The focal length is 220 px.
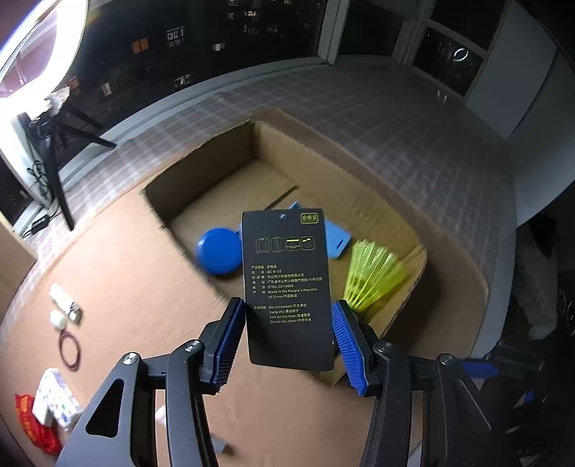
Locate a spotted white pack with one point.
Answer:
(53, 399)

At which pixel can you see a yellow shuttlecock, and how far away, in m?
[374, 273], 0.199 m

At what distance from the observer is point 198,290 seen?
0.216 meters

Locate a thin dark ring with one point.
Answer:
(69, 349)

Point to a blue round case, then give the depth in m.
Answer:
[219, 251], 0.218 m

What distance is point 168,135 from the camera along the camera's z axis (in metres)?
0.332

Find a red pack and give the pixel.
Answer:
(35, 428)

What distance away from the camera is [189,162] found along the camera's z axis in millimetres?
224

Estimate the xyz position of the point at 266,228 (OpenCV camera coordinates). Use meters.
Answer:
(-0.012, -0.003, 0.123)

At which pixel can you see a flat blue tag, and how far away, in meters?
[338,237], 0.242 meters

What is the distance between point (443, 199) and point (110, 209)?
535mm

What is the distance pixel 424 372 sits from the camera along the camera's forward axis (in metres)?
0.058

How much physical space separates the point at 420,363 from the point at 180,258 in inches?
9.45

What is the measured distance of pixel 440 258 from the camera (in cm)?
25.4

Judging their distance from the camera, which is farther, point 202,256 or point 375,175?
point 375,175

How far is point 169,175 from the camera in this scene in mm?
211

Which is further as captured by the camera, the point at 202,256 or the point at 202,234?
the point at 202,234

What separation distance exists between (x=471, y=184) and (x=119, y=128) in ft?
2.455

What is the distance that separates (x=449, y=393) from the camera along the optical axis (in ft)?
0.137

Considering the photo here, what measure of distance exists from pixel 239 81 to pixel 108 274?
0.494 m

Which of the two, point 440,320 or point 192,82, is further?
point 192,82

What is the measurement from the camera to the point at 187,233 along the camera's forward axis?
23.8 cm

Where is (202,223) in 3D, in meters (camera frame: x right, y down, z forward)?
(-0.098, -0.012, 0.245)
